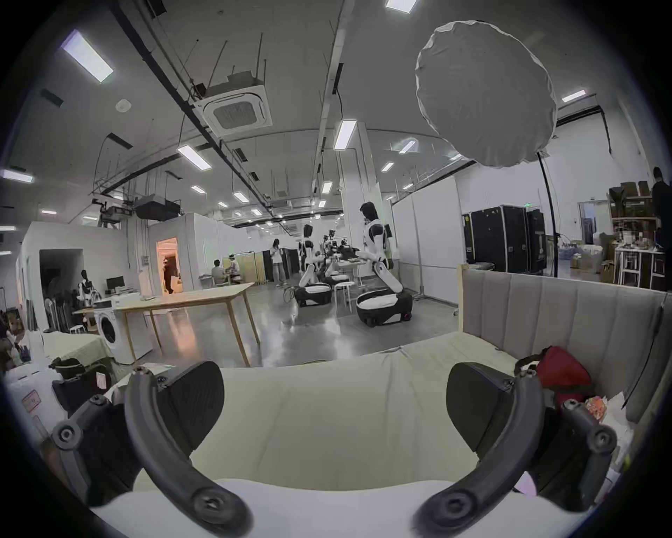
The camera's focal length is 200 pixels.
Q1. Is the point at x=387, y=138 nearer to the camera than the point at x=311, y=94, or the other way round?
A1. point at x=311, y=94

Q2. What's the camera depth reading for the point at x=432, y=298? [meters]
A2. 3.07

Q3. What distance is the point at x=433, y=110 from the camera at? [meters]
A3. 0.84

Q4. Who's farther from the camera here, the point at x=402, y=355 or the point at x=196, y=244?
A4. point at x=196, y=244

